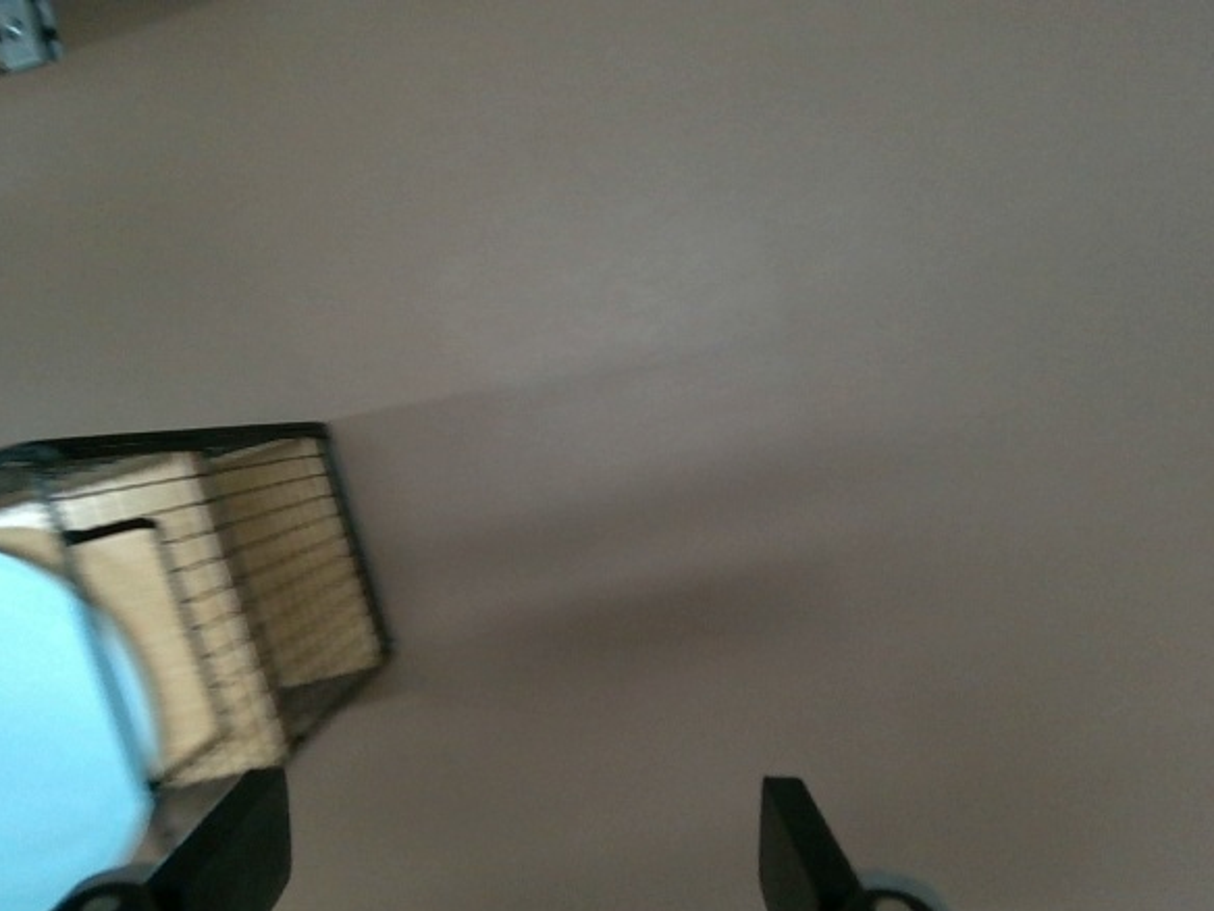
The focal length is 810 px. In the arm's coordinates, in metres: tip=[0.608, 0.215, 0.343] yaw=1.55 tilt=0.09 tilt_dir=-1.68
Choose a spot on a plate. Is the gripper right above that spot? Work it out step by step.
Plate: at (34, 799)
Where the gripper would land: (616, 538)
Error right in the image ~ -0.253 m
Error up in the image ~ -0.089 m
Image right, in the arm's axes = (cos(yaw), sin(yaw)) = (cos(1.55), sin(1.55)) = (0.021, 1.000)
Image up, in the arm's axes = (-sin(yaw), cos(yaw)) = (-1.000, 0.021)
Move = error right * image right + error up * image up = -0.253 * (0.021, 1.000) + (-0.089) * (-1.000, 0.021) = (0.084, -0.255) m
New position = tip + move = (0.608, 0.215) + (0.084, -0.255) = (0.692, -0.040) m
Length of the move = sqrt(0.084**2 + (-0.255)**2) = 0.268 m
Lined up (within 0.02 m)? 0.268 >= 0.02, so no
